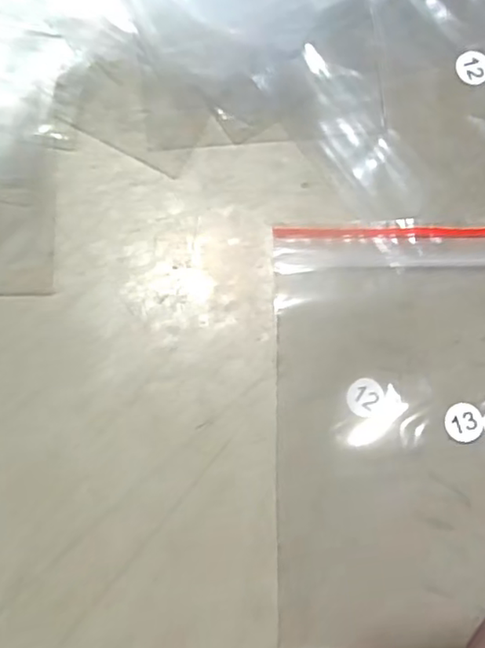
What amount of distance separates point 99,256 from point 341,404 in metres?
0.077

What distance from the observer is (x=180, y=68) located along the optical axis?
0.593ft

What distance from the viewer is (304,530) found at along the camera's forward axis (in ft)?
0.513

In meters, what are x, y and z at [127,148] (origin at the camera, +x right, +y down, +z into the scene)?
(-0.030, -0.048, 0.182)

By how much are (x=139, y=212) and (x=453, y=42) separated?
104 mm

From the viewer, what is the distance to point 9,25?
19.3 centimetres

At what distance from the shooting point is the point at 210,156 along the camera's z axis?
0.593ft

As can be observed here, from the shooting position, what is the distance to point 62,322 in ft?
0.571

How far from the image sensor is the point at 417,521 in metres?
0.155

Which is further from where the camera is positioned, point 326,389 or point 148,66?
point 148,66

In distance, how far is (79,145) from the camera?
0.184 meters

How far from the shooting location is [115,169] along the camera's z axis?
182mm

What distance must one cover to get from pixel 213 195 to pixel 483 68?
0.087m

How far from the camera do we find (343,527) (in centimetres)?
15.6

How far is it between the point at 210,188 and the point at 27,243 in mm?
51

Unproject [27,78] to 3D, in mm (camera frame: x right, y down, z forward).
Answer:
(-58, -68, 189)

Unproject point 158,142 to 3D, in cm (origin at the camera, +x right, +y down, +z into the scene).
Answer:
(-2.2, -5.0, 18.2)

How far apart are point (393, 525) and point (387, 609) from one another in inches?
0.81
